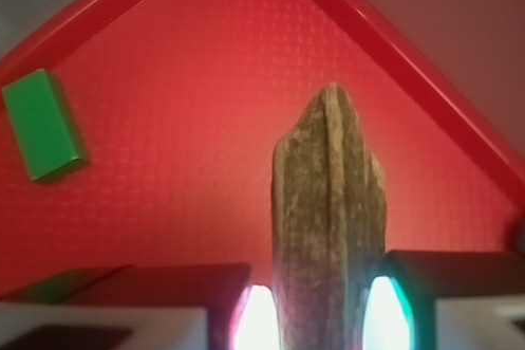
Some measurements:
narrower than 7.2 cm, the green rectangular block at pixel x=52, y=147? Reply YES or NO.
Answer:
YES
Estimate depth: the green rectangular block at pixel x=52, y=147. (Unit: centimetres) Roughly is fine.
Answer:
19
